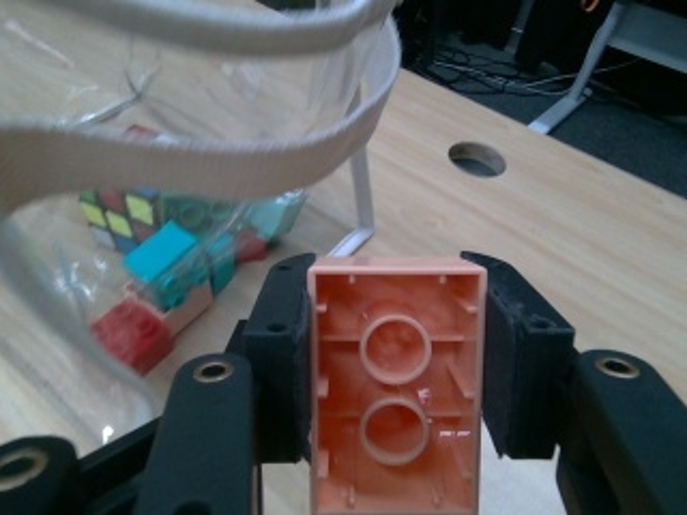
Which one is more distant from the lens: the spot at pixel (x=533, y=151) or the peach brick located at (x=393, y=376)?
Comparing the spot at pixel (x=533, y=151) with the peach brick located at (x=393, y=376), the object at greater depth is the spot at pixel (x=533, y=151).

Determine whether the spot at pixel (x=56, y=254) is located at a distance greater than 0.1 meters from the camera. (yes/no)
yes

